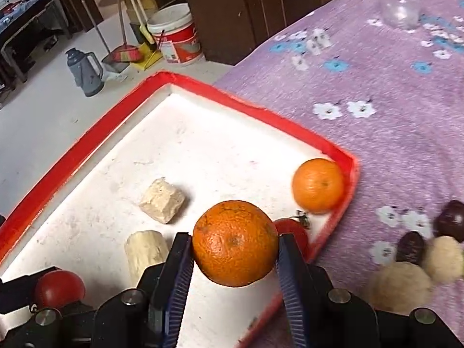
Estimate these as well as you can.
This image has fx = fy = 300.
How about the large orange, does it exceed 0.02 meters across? Yes
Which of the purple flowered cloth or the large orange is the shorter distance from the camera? The large orange
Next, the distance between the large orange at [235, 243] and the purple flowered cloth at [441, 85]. 0.282 meters
